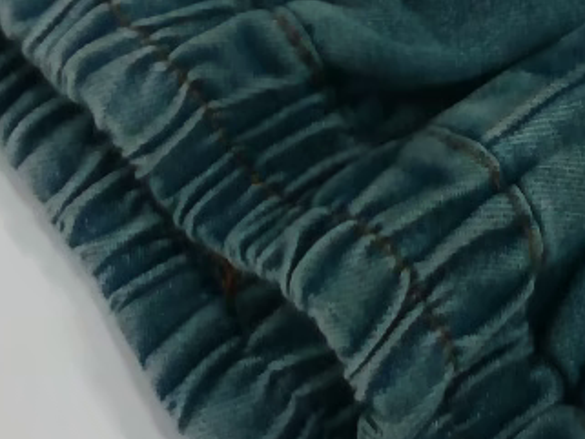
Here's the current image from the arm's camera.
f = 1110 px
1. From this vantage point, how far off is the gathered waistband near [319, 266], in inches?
around 7.6 inches
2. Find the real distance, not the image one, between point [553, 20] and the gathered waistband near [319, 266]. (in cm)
around 7.6 centimetres
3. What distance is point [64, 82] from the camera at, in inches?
around 7.9 inches
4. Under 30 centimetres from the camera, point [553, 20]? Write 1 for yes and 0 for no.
1
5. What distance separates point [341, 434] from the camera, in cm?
around 19.9 centimetres
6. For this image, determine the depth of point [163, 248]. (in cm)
around 20.9 centimetres
